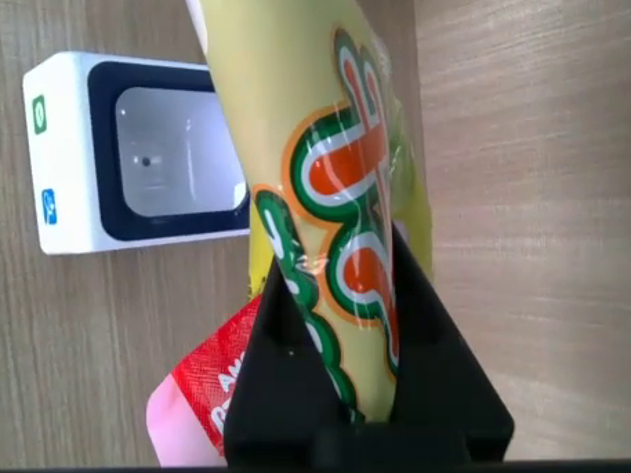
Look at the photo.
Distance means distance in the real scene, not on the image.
Measure the straight-line distance from pixel x=416, y=19 to pixel x=102, y=111. Answer in a sentence.
Answer:
I'd say 31.8 centimetres.
From the camera's viewpoint, is pixel x=214, y=397 closer in than pixel x=102, y=111? Write 1 for yes and 0 for no.
Answer:
1
What's the range from the camera to pixel x=111, y=166? Tell me briefly.
Answer:
Roughly 22.7 centimetres from the viewpoint.
Is it pixel x=416, y=19 or pixel x=176, y=386 that's farther from the camera? Tell me briefly.
Answer:
Looks like pixel x=416, y=19.
Is the separation between pixel x=104, y=173 and the camera under 10 centimetres? Write 1 for yes and 0 for no.
Answer:
0
At what distance from the camera does pixel x=236, y=224 appear? Tell me briefly.
Answer:
Somewhere near 29.2 centimetres.
